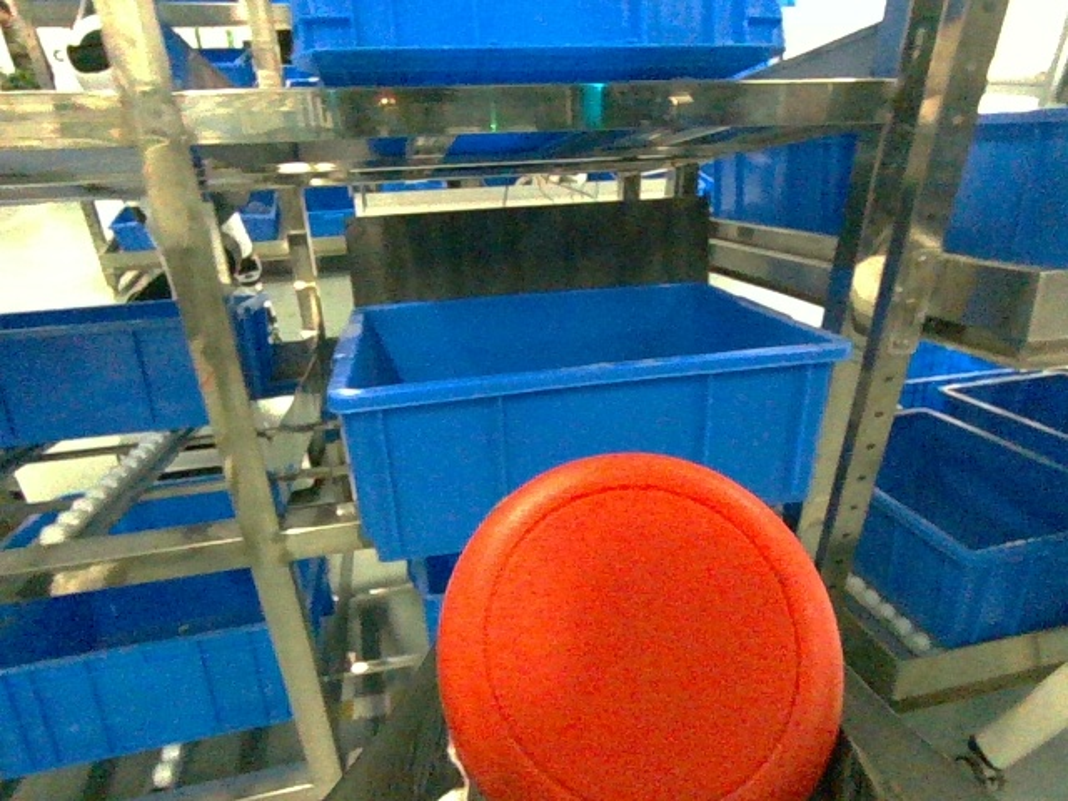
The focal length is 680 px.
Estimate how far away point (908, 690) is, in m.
0.915
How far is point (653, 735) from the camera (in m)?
0.064
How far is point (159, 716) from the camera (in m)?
0.899
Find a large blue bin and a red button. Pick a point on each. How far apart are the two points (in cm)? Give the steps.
Large blue bin: at (586, 392), depth: about 56.8 cm
Red button: at (639, 631), depth: about 6.5 cm
Difference in the image plane: about 4.5 cm
Depth difference = 56.8 - 6.5 = 50.3 cm
Total distance = sqrt(difference in the image plane^2 + depth difference^2) = sqrt(4.5^2 + 50.3^2) = 50.5 cm
